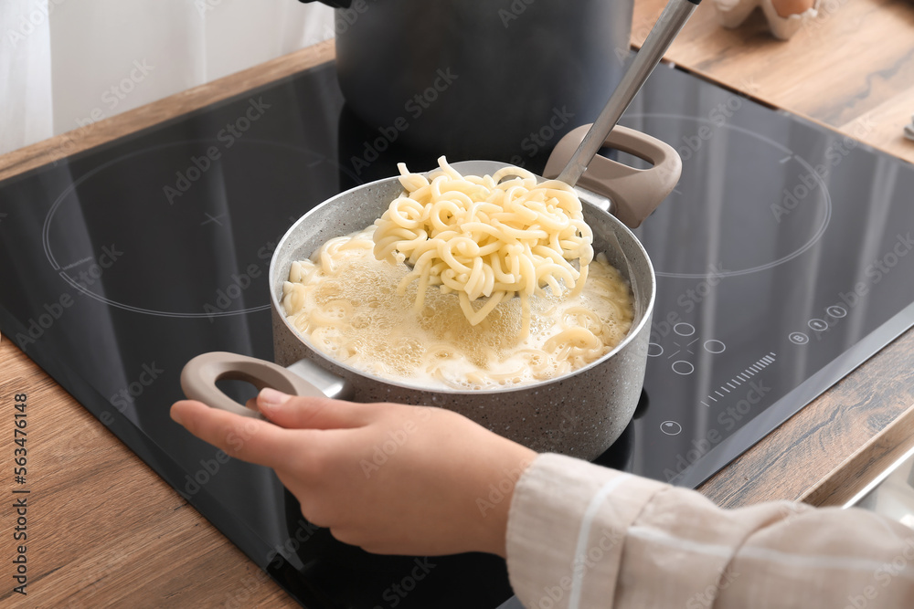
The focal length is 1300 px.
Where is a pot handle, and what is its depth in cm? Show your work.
Location: (238, 371)
Edge pixels: (181, 376), (324, 393)
Span in the image = sqrt((324 - 181)^2 + (393 - 376)^2) = 144 px
Actual span: about 7.1 cm
Depth = focal length * actual span / span in the image = 1300 * 7.1 / 144 = 64.1 cm
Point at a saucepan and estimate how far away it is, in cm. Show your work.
Location: (499, 410)
Edge pixels: (181, 381), (653, 275)
Span in the image = sqrt((653 - 181)^2 + (381 - 275)^2) = 484 px
Actual span: about 25.7 cm
Depth = focal length * actual span / span in the image = 1300 * 25.7 / 484 = 69.0 cm
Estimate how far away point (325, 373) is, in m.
0.656
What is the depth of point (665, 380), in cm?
80.0
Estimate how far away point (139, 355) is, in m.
0.807
